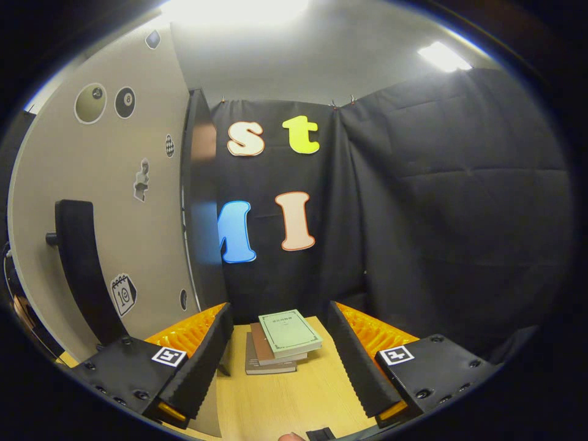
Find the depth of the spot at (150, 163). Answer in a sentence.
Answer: The depth of the spot at (150, 163) is 215 millimeters.
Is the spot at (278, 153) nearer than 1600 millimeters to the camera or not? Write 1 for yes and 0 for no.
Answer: 1
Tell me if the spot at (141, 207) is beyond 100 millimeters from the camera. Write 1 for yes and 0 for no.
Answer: 1
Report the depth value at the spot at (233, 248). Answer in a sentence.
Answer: The camera depth at the spot at (233, 248) is 766 millimeters.
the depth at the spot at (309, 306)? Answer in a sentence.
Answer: As far as I can tell, the spot at (309, 306) is 870 millimeters from the camera.
